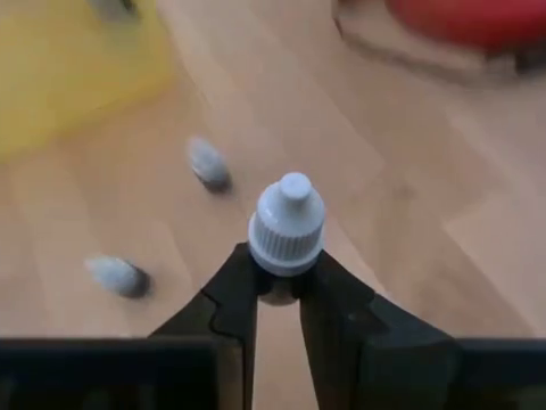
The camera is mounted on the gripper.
Operator: Determine whether the spot at pixel (361, 257) is positioned at a distance of less than 0.5 m from the camera. Reply YES or NO.
Robot: YES
Operator: Estimate depth: the small food coloring bottle at (283, 228). Measure in meters.
Robot: It's roughly 0.081 m from the lens.
Operator: depth of the spot at pixel (185, 251)
Measure in meters.
Robot: About 0.232 m.
